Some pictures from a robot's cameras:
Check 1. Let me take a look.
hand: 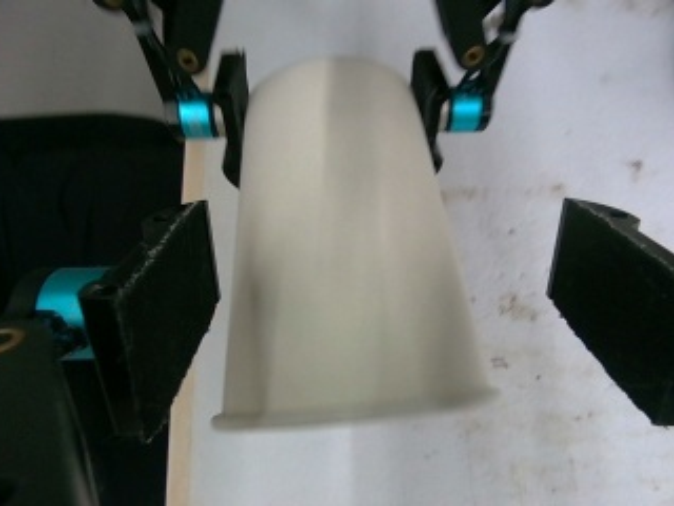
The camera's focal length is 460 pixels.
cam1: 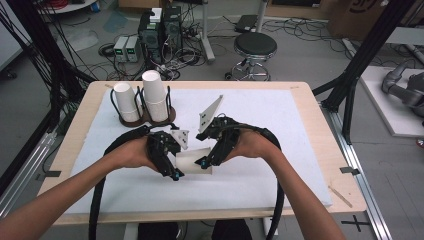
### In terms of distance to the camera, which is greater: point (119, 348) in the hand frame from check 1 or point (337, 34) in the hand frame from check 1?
Point (337, 34) in the hand frame from check 1

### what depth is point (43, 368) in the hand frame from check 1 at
Approximately 6.0 centimetres

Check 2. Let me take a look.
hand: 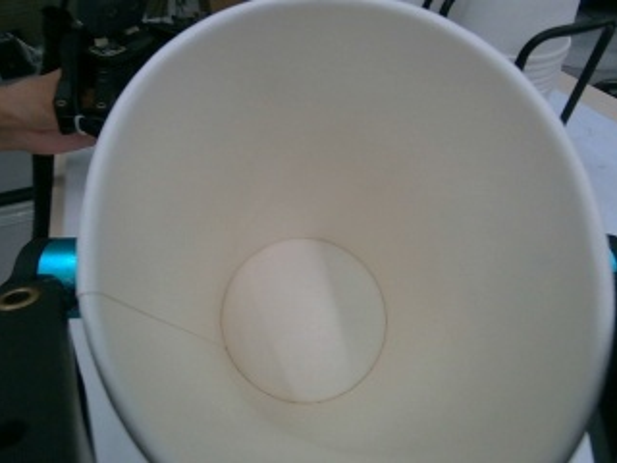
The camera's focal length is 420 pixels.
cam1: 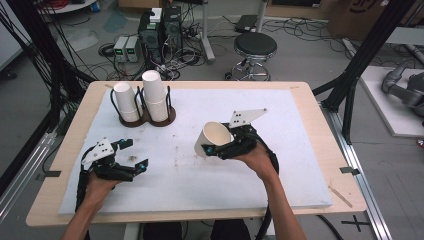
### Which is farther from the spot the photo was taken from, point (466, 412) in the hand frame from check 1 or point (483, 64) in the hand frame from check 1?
Point (466, 412) in the hand frame from check 1

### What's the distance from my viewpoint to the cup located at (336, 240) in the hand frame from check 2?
Approximately 12.3 centimetres

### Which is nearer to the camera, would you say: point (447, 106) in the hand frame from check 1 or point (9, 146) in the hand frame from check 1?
Point (447, 106) in the hand frame from check 1

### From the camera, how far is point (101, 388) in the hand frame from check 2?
Approximately 23.7 centimetres

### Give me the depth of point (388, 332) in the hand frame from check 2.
Approximately 11.5 centimetres

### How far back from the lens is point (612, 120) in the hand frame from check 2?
Approximately 41.1 centimetres

